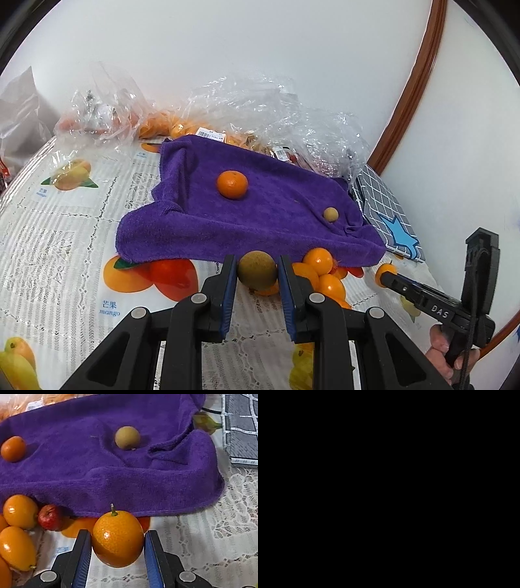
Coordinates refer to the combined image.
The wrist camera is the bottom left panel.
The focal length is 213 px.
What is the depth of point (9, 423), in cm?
36.4
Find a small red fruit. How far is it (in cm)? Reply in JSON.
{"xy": [50, 517], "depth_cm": 17.6}
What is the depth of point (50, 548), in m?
0.17
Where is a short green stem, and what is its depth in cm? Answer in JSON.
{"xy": [113, 512], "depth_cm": 12.1}
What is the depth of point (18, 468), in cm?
27.6
